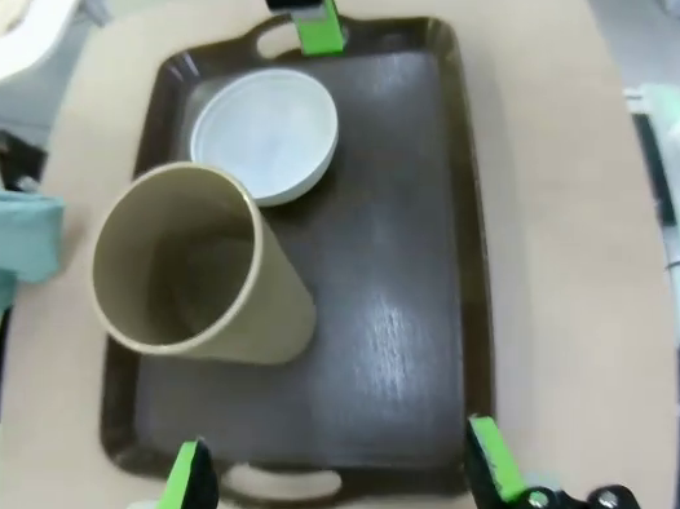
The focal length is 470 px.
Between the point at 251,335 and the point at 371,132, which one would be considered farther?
the point at 371,132

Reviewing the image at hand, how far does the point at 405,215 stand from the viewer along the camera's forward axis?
35.6cm

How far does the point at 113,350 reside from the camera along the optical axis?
332 millimetres

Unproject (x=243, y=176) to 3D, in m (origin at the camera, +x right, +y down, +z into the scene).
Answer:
(-0.079, -0.065, 0.379)

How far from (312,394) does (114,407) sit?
15.6 cm

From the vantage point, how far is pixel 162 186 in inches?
8.44

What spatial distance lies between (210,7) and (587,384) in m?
0.531

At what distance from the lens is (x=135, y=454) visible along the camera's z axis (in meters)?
0.315

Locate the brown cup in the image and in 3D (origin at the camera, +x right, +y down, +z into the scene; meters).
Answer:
[202,265], at (-0.084, 0.006, 0.279)

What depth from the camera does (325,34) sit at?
0.773 ft

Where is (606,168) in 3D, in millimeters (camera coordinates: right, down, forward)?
(224, -73, 346)

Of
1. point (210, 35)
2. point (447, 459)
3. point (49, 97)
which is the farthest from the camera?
point (49, 97)

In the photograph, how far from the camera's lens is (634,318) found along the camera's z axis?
0.306m

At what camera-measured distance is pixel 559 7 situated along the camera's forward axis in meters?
0.408

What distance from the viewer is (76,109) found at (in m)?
0.457

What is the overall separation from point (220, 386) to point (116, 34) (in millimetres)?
445

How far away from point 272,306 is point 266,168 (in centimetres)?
19.1
